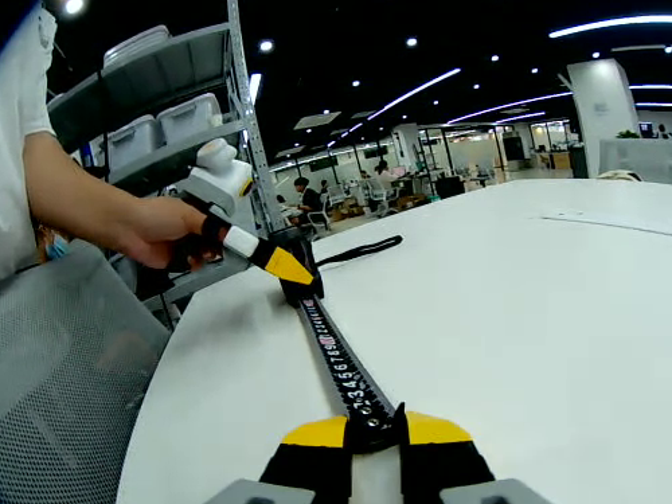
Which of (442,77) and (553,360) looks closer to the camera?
(553,360)

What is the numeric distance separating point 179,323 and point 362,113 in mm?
5851

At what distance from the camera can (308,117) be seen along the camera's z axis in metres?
5.204

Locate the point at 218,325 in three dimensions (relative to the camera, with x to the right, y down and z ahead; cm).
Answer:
(-15.4, 9.0, 33.6)

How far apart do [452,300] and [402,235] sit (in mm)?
286

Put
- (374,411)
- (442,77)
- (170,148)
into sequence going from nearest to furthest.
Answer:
1. (374,411)
2. (170,148)
3. (442,77)

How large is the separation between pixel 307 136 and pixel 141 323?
588.2cm

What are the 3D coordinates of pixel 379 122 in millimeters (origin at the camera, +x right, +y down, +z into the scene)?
(817, -2695, 5441)

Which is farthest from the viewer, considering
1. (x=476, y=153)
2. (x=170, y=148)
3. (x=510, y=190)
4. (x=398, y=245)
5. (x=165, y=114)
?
(x=476, y=153)

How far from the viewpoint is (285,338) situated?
0.247 meters

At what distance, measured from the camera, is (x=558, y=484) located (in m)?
0.051

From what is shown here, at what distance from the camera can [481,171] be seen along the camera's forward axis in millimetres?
4715

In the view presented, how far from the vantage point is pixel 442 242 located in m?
0.387

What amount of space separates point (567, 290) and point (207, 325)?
404 millimetres

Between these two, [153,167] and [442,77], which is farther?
[442,77]

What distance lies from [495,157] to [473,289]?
5724 mm

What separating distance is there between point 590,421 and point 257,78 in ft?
12.562

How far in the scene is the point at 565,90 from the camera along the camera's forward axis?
11.857 ft

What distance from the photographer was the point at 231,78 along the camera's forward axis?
1.440 metres

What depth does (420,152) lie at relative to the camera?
527.7 cm

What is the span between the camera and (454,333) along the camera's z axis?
173 millimetres

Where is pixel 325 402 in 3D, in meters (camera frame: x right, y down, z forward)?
(-0.008, 0.087, 0.150)

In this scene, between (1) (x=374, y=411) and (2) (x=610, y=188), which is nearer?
(1) (x=374, y=411)
